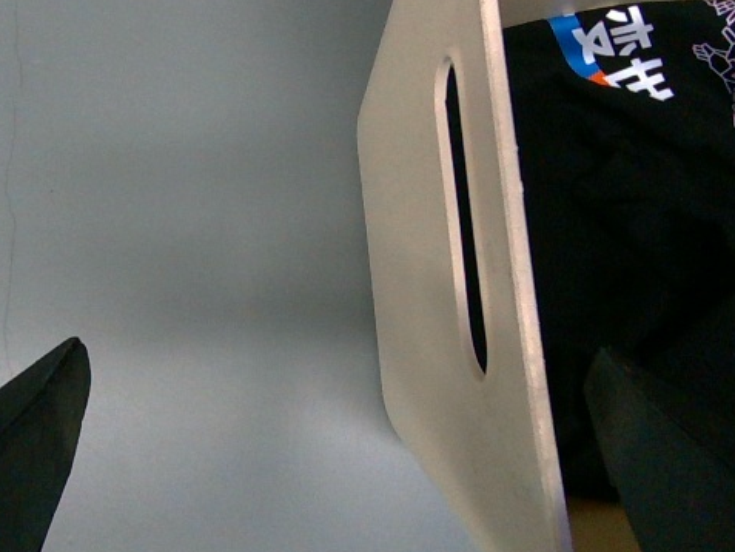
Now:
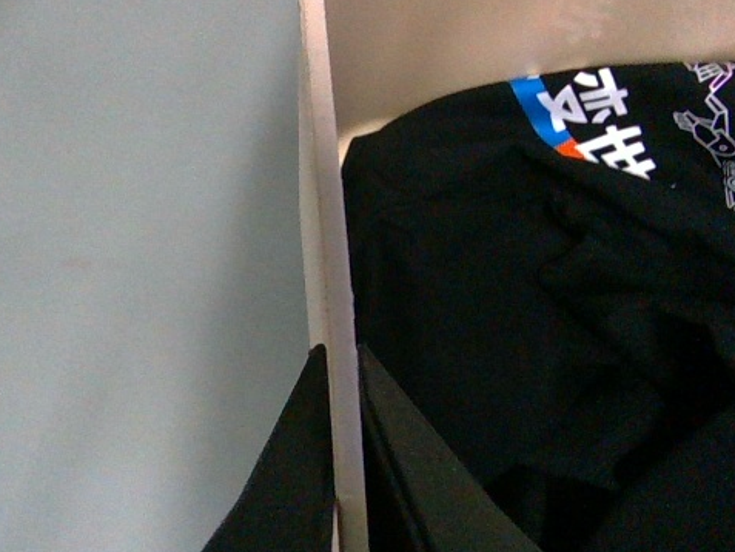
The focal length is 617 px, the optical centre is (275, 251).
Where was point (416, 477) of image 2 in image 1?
on the gripper
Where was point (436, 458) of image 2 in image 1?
on the gripper
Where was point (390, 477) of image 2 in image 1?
on the gripper
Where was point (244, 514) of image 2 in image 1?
on the gripper
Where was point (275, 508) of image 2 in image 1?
on the gripper
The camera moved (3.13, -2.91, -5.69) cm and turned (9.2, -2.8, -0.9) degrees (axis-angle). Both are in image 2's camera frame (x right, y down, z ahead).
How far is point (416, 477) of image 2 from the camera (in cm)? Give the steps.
Match in image 1: it moves with the camera, so can't triangulate
Depth by eye ~ 6.9 cm
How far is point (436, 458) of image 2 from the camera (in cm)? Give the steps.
Match in image 1: it moves with the camera, so can't triangulate
Depth by eye ~ 7.2 cm
